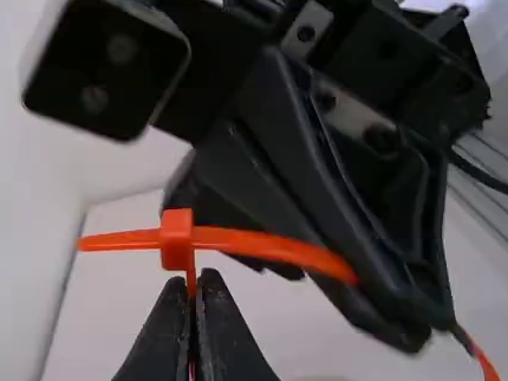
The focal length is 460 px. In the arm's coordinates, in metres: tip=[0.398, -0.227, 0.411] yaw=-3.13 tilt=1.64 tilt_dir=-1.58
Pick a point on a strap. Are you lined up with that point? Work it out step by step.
Strap: at (277, 251)
Going straight down, the gripper lands at: (194, 297)
Error right in the picture ≈ 0.019 m
Error up in the picture ≈ 0.000 m
Picture right, in the arm's axes = (cos(yaw), sin(yaw)) = (cos(-3.13), sin(-3.13)) = (-1.000, -0.012)
Picture up, in the arm's axes = (-sin(yaw), cos(yaw)) = (0.012, -1.000)
Move = error right · picture right + error up · picture up = 0.019 · (-1.000, -0.012) + 0.000 · (0.012, -1.000) = (-0.019, 0.000) m
Goal = tip + move = (0.398, -0.227) + (-0.019, 0.000) = (0.379, -0.227) m
Distance to move = √((-0.019)² + 0.000²) = 0.019 m
Lined up (within 0.02 m)? 0.019 < 0.02, so yes
